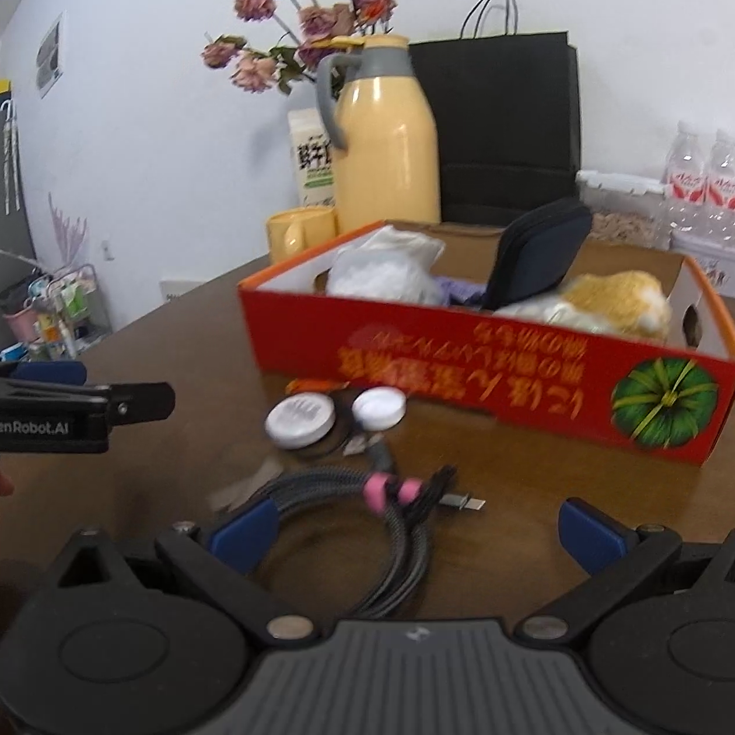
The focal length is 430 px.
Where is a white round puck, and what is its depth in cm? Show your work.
Location: (378, 409)
Edges: (352, 409), (405, 409)
Size in the image = 405 − 352 = 53 px
Actual size ≈ 3.2 cm
Depth = focal length × actual size ÷ size in the image = 430 × 3.2 ÷ 53 = 26.0 cm
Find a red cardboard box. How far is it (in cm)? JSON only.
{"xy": [644, 396], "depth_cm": 20.5}
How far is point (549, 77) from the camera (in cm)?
42.6
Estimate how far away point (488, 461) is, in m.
0.231
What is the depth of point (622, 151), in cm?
53.0
